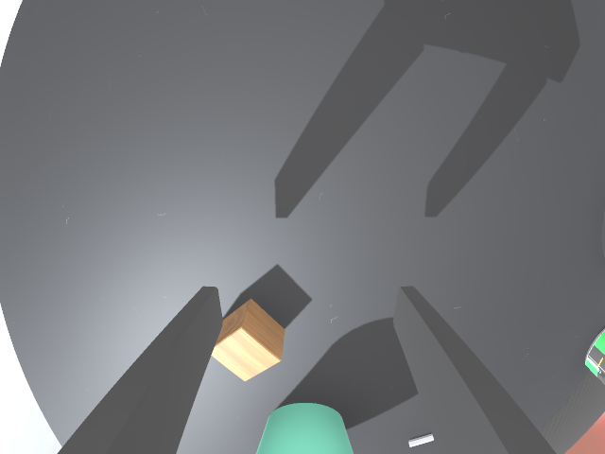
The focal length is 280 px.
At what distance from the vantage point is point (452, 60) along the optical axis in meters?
0.108

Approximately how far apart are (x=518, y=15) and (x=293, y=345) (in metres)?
0.236

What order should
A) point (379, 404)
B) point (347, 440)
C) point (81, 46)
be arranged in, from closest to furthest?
point (81, 46) → point (347, 440) → point (379, 404)

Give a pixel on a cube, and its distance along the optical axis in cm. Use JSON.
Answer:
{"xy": [249, 341], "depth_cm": 12.1}

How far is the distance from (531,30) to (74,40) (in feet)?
0.882

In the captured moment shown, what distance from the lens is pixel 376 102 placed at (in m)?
0.116

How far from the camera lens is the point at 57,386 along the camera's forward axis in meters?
0.185

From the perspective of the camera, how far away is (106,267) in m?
0.141

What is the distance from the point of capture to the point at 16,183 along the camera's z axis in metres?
0.126

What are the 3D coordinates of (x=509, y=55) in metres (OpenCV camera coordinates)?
(0.112, -0.093, 0.104)

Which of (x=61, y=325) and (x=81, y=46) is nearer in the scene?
(x=81, y=46)

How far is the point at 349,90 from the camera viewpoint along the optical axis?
0.375ft

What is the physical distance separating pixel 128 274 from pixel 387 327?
6.00 inches

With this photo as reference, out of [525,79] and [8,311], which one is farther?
[8,311]

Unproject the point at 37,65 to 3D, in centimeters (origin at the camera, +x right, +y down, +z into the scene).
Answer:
(-17.3, -10.5, 10.4)

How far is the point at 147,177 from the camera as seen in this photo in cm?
12.6

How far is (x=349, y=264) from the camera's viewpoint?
0.451 feet

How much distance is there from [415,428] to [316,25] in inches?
11.17
